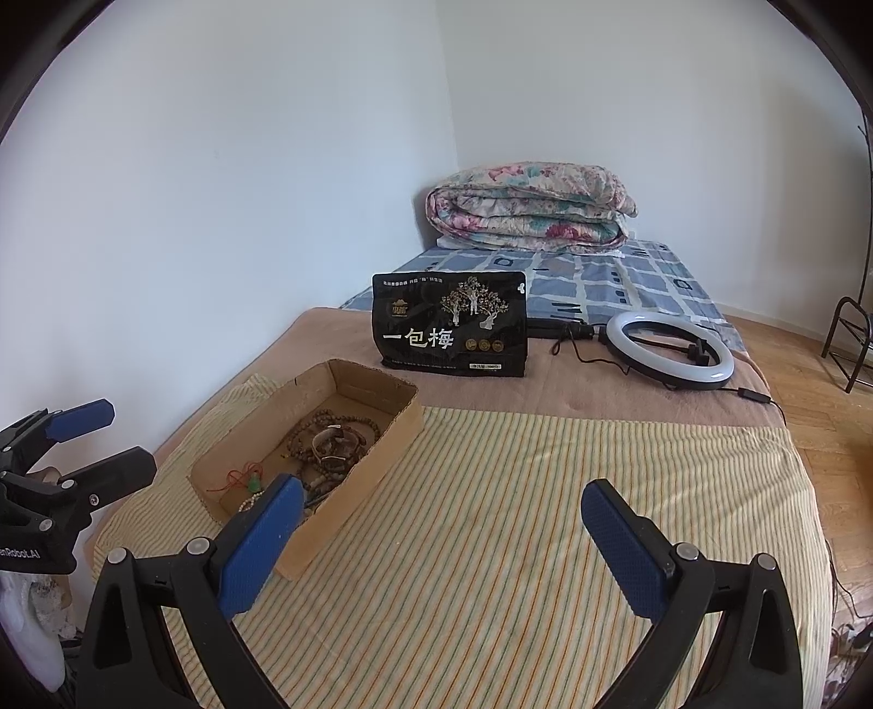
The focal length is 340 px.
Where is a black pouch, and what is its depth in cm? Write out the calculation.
Position in the image: (435, 321)
Edge pixels: (372, 324), (525, 324)
Span in pixels = 525 - 372 = 153 px
Actual span ≈ 23.3 cm
Depth = focal length * actual span / span in pixels = 340 * 23.3 / 153 = 51.8 cm
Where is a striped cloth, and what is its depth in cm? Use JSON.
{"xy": [465, 587], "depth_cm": 24.8}
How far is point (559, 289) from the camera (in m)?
0.795
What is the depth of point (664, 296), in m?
0.734
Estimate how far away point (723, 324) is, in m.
0.584
